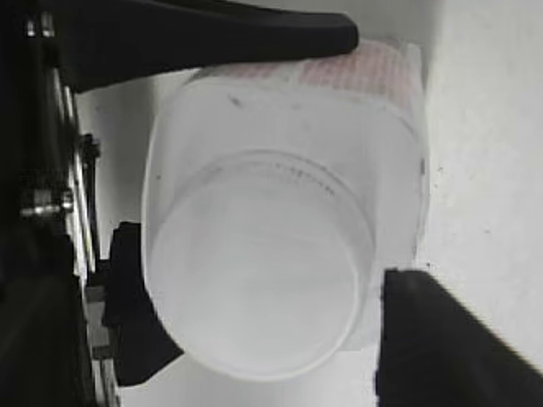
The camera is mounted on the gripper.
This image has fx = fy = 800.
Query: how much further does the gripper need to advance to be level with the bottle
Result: 0.7 inches.
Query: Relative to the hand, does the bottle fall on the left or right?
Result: Right.
